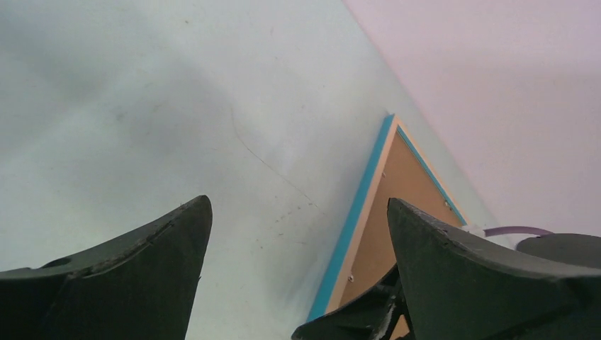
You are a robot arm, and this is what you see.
proximity winner the point at (68, 263) vs the point at (295, 20) ... The point at (68, 263).
the point at (93, 261) camera depth ... 7 centimetres.
range delta the point at (308, 45) minus the point at (529, 263) ... 37 centimetres.
the point at (402, 28) depth (from camera) ... 55 centimetres.
distance from camera to the point at (325, 172) ... 39 centimetres.
Euclidean the point at (93, 261)–the point at (529, 263) ... 11 centimetres.
